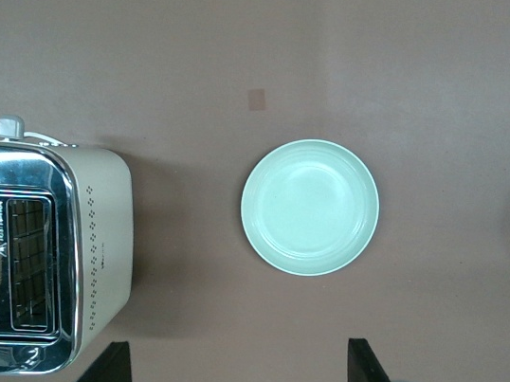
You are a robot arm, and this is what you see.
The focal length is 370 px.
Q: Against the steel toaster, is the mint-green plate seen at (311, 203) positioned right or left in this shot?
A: right
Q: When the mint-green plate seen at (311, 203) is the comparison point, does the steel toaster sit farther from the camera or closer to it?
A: closer
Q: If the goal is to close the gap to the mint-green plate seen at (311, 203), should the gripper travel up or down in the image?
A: up
